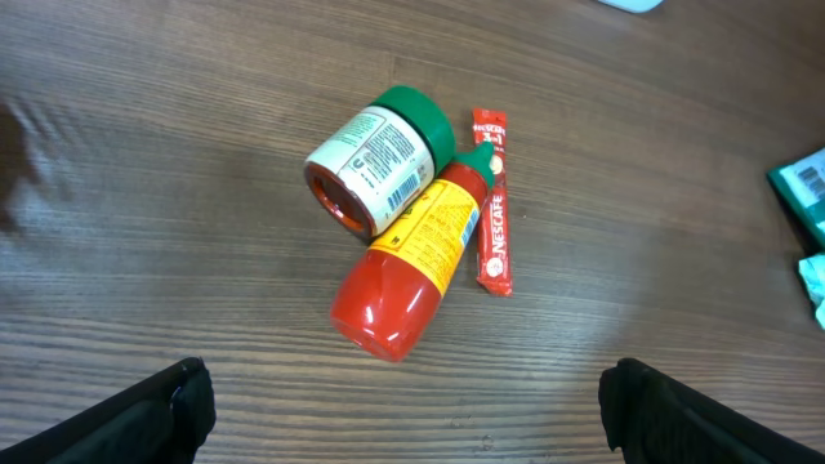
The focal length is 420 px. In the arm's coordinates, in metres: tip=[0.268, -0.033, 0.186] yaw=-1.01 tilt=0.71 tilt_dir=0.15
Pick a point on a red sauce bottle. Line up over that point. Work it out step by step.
Red sauce bottle: pixel (393, 288)
Spot straight below the gripper: (313, 334)
Error right in the image ≈ 0.039 m
Error up in the image ≈ 0.029 m
Image right, in the arm's axes = (cos(yaw), sin(yaw)) = (cos(-1.01), sin(-1.01)) = (0.532, -0.847)
Image up, in the arm's axes = (-sin(yaw), cos(yaw)) = (0.847, 0.532)
Move = error right * image right + error up * image up = 0.039 * (0.532, -0.847) + 0.029 * (0.847, 0.532) = (0.045, -0.018) m
Goal = tip + move = (0.268, -0.033) + (0.045, -0.018) = (0.313, -0.051) m
Length of the move = sqrt(0.045^2 + (-0.018)^2) = 0.048 m
Lined up before moving (within 0.02 m)? 0.048 >= 0.02, so no
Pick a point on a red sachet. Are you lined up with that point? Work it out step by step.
Red sachet: pixel (487, 120)
Spot straight below the gripper: (313, 334)
Error right in the image ≈ 0.133 m
Error up in the image ≈ 0.172 m
Image right, in the arm's axes = (cos(yaw), sin(yaw)) = (cos(-1.01), sin(-1.01)) = (0.532, -0.847)
Image up, in the arm's axes = (-sin(yaw), cos(yaw)) = (0.847, 0.532)
Move = error right * image right + error up * image up = 0.133 * (0.532, -0.847) + 0.172 * (0.847, 0.532) = (0.216, -0.021) m
Goal = tip + move = (0.268, -0.033) + (0.216, -0.021) = (0.484, -0.054) m
Length of the move = sqrt(0.216^2 + (-0.021)^2) = 0.217 m
Lined up (within 0.02 m)? 0.217 >= 0.02, so no
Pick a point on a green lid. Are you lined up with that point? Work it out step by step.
Green lid: pixel (402, 98)
Spot straight below the gripper: (313, 334)
Error right in the image ≈ 0.042 m
Error up in the image ≈ 0.148 m
Image right, in the arm's axes = (cos(yaw), sin(yaw)) = (cos(-1.01), sin(-1.01)) = (0.532, -0.847)
Image up, in the arm's axes = (-sin(yaw), cos(yaw)) = (0.847, 0.532)
Move = error right * image right + error up * image up = 0.042 * (0.532, -0.847) + 0.148 * (0.847, 0.532) = (0.148, 0.043) m
Goal = tip + move = (0.268, -0.033) + (0.148, 0.043) = (0.416, 0.010) m
Length of the move = sqrt(0.148^2 + 0.043^2) = 0.154 m
Lined up (within 0.02 m)? 0.154 >= 0.02, so no
